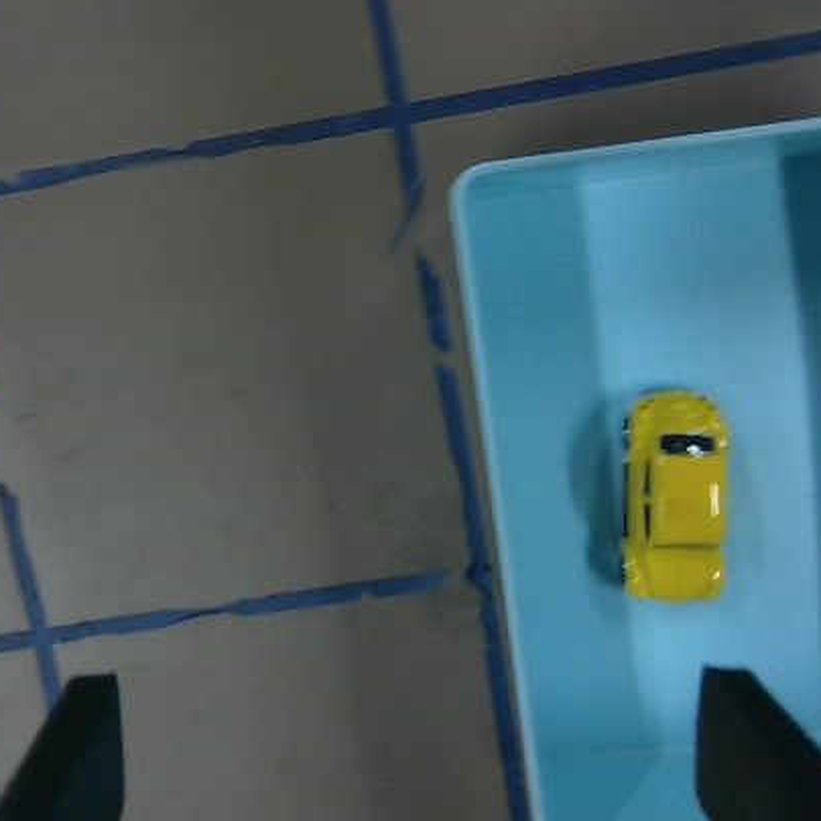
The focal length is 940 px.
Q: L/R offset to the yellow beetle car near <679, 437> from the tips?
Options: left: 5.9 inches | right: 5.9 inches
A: right: 5.9 inches
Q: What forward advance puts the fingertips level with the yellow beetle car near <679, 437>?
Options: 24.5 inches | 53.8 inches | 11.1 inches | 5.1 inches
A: 11.1 inches
